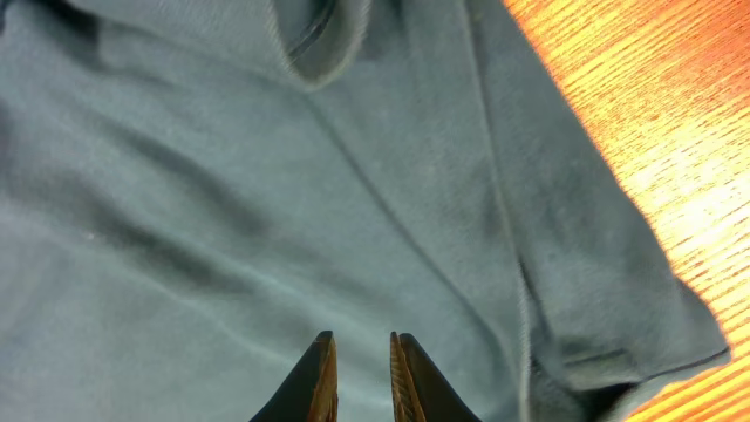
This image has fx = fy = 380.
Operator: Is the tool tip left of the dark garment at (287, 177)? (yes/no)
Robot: no
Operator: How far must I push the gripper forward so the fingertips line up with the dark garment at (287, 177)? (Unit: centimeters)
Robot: Around 8.1cm to go.
